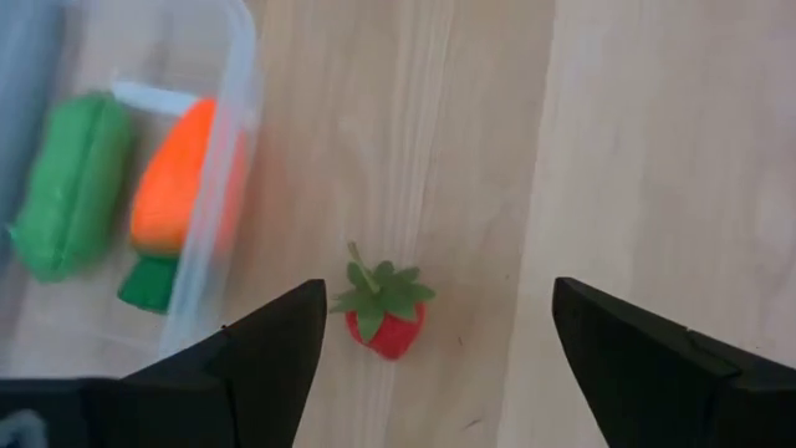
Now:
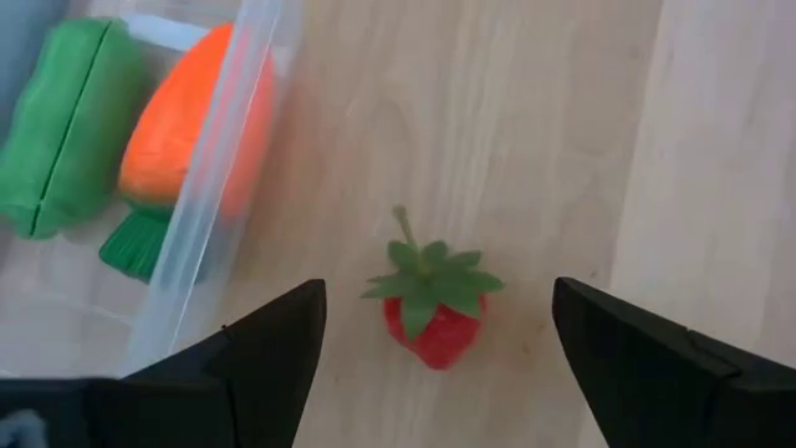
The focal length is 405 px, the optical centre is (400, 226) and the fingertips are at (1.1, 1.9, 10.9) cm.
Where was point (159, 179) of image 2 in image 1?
[164, 232]
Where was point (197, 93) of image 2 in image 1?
[189, 161]
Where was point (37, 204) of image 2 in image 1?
[58, 255]
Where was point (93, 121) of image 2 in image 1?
[97, 181]
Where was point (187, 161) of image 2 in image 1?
[188, 216]
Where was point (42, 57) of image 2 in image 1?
[50, 135]
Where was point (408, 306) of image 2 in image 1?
[362, 317]
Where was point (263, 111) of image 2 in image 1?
[241, 162]
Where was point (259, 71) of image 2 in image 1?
[236, 132]
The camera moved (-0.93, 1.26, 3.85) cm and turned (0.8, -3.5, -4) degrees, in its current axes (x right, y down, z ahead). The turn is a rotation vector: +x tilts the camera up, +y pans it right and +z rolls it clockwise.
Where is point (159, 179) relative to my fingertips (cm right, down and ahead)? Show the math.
Same point in image 1: (164, 232)
Lens distortion: small
With the camera's turn undone = (164, 232) rotated by (-0.8, 3.5, 4) degrees = (196, 222)
Parallax in y = 222 - 179 = 43 px
Pixels from centre = 222 - 226 = -4 px
Depth = (focal length * move down - pixels from centre * move ahead) / parallax = (405 * 1.26 - (-4) * 3.85) / 43 = (510.3 - (-15.4)) / 43 = 525.7 / 43 = 12.2 cm
Right of the camera = (x - centre x) * depth / focal length = (159 - 400) * 12.2 / 405 = -7.3 cm
Down from the camera = (y - centre y) * depth / focal length = (179 - 226) * 12.2 / 405 = -1.4 cm
From the fingertips = (right, down, depth) - fingertips = (-7.3, -1.4, 12.2) - (1.1, 1.9, 10.9) = (-8.4, -3.3, 1.3) cm
Between the fingers? no
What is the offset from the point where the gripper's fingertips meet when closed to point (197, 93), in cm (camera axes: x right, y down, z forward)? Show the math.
Same point in image 1: (189, 161)
Lens distortion: small
With the camera's turn undone = (189, 161) rotated by (-0.8, 3.5, 4) degrees = (225, 155)
Parallax in y = 155 - 93 = 62 px
Pixels from centre = 155 - 226 = -71 px
Depth = (focal length * move down - pixels from centre * move ahead) / parallax = (405 * 1.26 - (-71) * 3.85) / 62 = (510.3 - (-273.35)) / 62 = 783.65 / 62 = 12.6 cm
Right of the camera = (x - centre x) * depth / focal length = (197 - 400) * 12.6 / 405 = -6.3 cm
Down from the camera = (y - centre y) * depth / focal length = (93 - 226) * 12.6 / 405 = -4.1 cm
From the fingertips = (right, down, depth) - fingertips = (-6.3, -4.1, 12.6) - (1.1, 1.9, 10.9) = (-7.4, -6.0, 1.7) cm
Between the fingers? no
